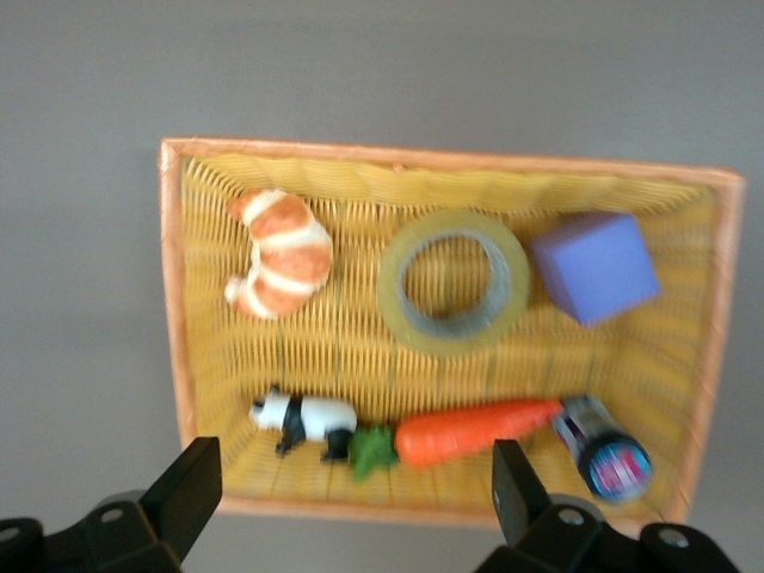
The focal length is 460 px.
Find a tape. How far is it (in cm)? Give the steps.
Position in the image: (479, 327)
Opposite edges: (379, 282), (529, 282)
Size in the image = 529 − 379 = 150 px
Real size ≈ 10.9 cm
Depth = focal length × real size / size in the image = 460 × 10.9 / 150 = 33.4 cm
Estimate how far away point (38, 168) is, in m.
0.372
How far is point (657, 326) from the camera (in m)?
0.368
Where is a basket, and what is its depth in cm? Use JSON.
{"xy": [651, 361], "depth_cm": 37.5}
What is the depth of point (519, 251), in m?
0.332
